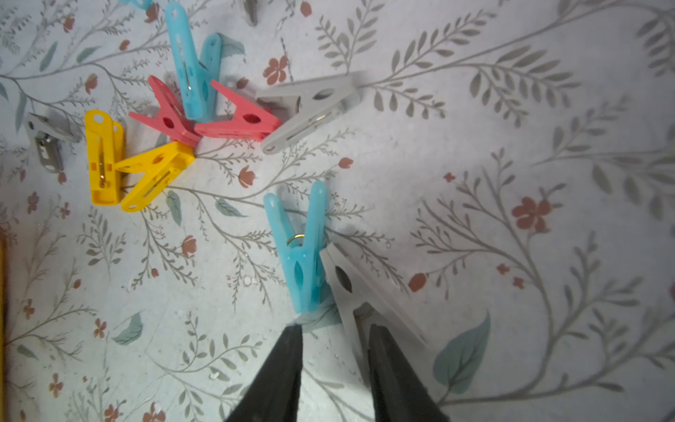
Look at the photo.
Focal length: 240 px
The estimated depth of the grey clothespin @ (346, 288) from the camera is 108 millimetres.
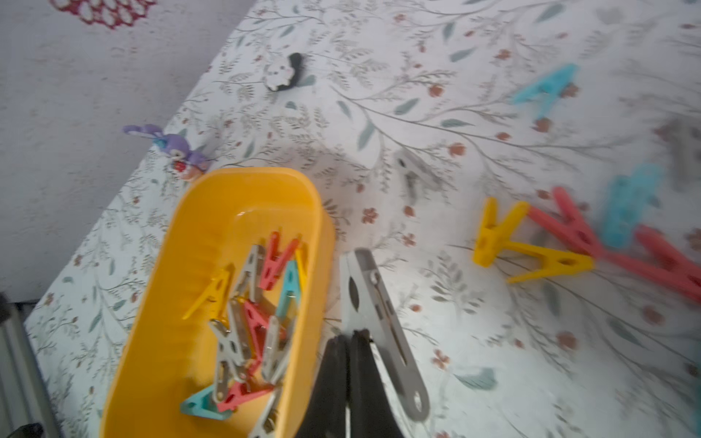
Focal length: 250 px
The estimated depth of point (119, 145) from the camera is 438 millimetres.
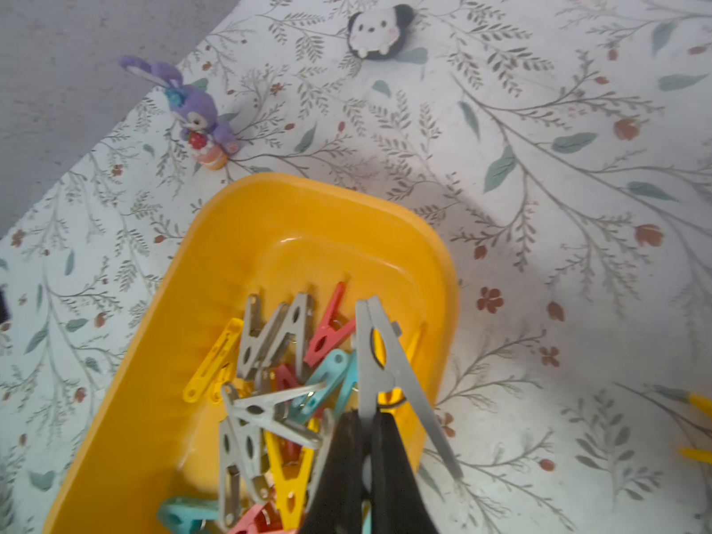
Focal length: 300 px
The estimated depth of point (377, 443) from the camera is 81 millimetres.
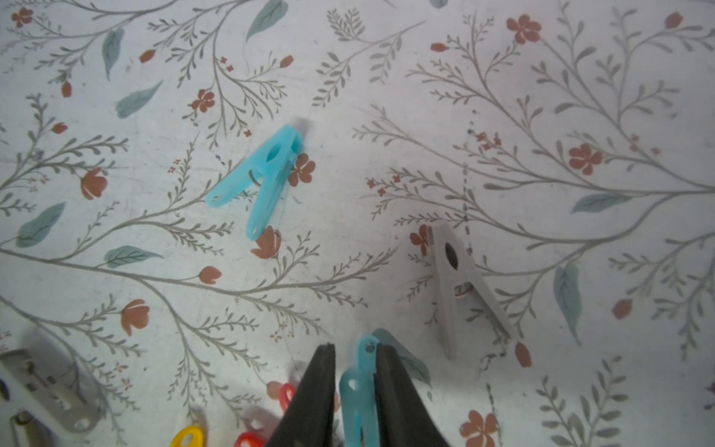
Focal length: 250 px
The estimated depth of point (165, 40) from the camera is 154 millimetres.
